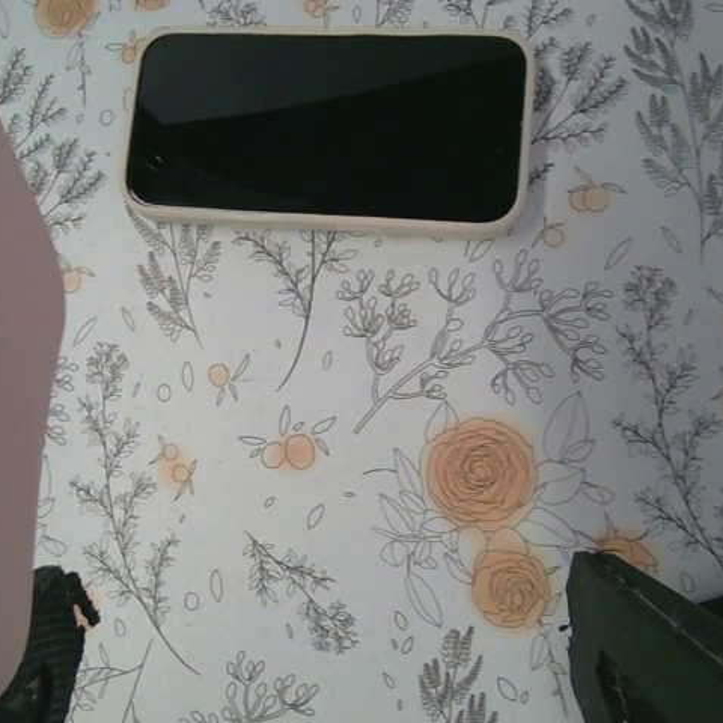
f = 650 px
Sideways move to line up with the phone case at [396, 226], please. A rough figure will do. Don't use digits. two centimetres right
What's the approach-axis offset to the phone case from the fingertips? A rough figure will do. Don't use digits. sixteen centimetres
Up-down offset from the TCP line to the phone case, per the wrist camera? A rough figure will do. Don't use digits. two centimetres up
